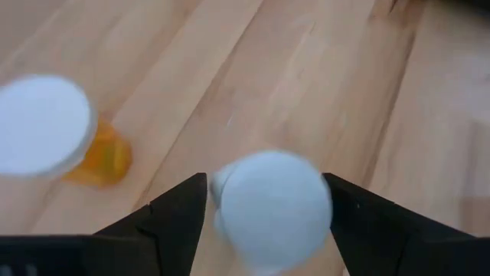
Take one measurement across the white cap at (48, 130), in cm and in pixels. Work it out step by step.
True span: about 4.6 cm
Edge pixels: (48, 75), (48, 175)
Span in the image = 175 - 75 = 100 px
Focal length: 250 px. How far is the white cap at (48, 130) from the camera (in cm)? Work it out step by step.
Distance from the camera = focal length * true span / span in the image = 250 * 4.6 / 100 = 11.5 cm
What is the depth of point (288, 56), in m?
0.213
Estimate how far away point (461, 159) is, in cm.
19.4
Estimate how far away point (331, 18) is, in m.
0.233
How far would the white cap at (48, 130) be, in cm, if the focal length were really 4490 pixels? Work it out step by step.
Distance from the camera = focal length * true span / span in the image = 4490 * 4.6 / 100 = 206.5 cm
